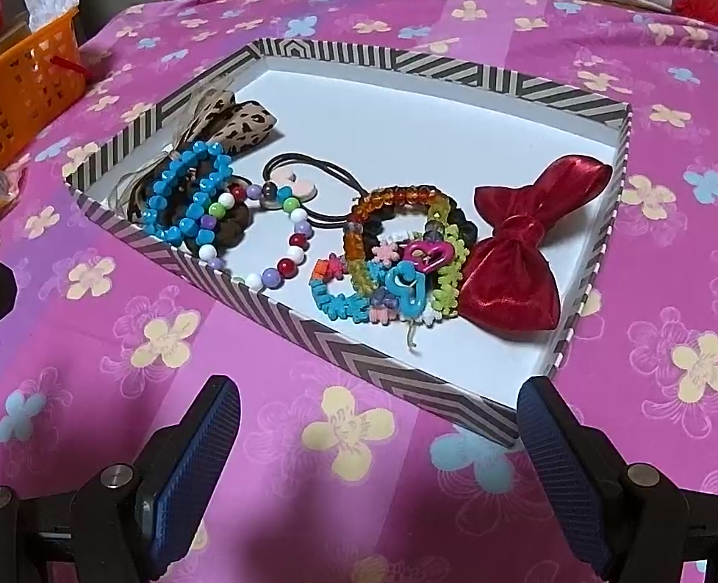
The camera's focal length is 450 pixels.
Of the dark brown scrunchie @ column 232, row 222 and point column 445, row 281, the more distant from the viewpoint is the dark brown scrunchie @ column 232, row 222.
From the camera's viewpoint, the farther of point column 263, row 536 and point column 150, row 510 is point column 263, row 536.
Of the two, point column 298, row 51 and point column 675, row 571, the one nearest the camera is point column 675, row 571.
